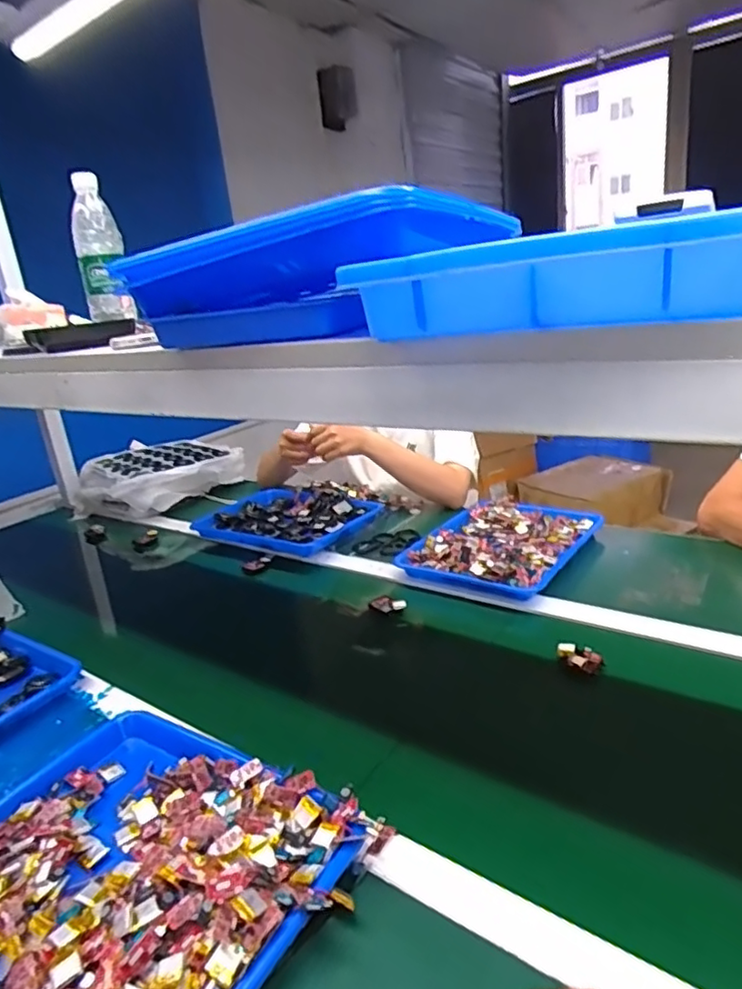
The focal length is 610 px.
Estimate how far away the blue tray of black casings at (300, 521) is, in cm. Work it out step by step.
Edge pixels: (191, 525), (382, 511)
Actual size ~ 39.1 cm
Apparent size = sqrt((382 - 191)**2 + (525 - 511)**2) = 192 px
Depth = focal length * actual size / apparent size = 610 * 39.1 / 192 = 124.2 cm
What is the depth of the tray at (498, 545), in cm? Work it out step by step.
Edge pixels: (395, 564), (602, 518)
Actual size ~ 35.9 cm
Apparent size = sqrt((602 - 395)**2 + (564 - 518)**2) = 212 px
Depth = focal length * actual size / apparent size = 610 * 35.9 / 212 = 103.3 cm
